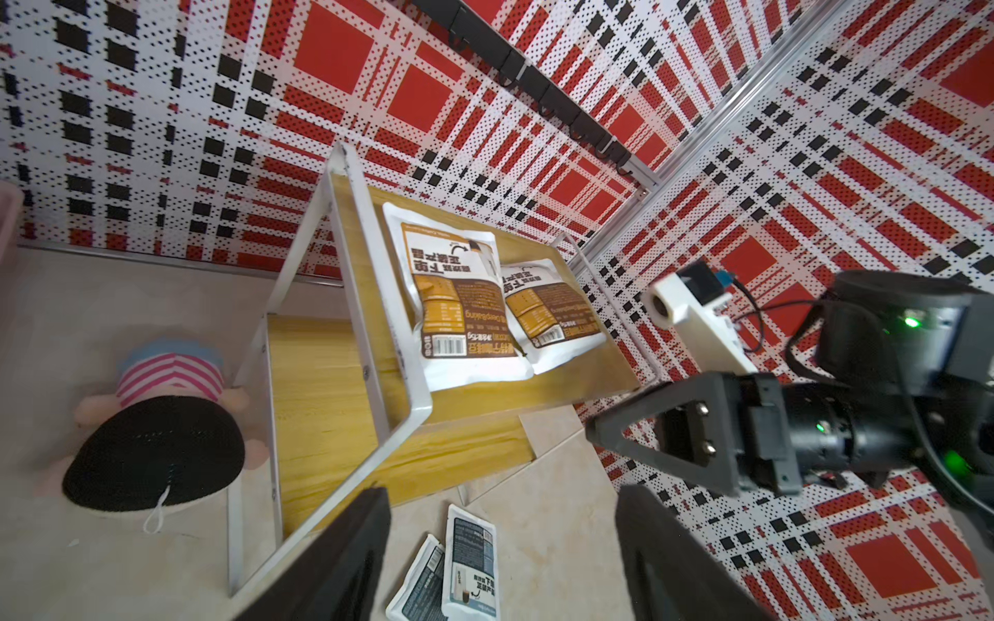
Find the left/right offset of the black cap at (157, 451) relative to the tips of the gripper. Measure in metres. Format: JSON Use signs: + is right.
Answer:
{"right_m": -0.287}
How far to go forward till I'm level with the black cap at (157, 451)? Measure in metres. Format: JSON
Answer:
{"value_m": 0.146}
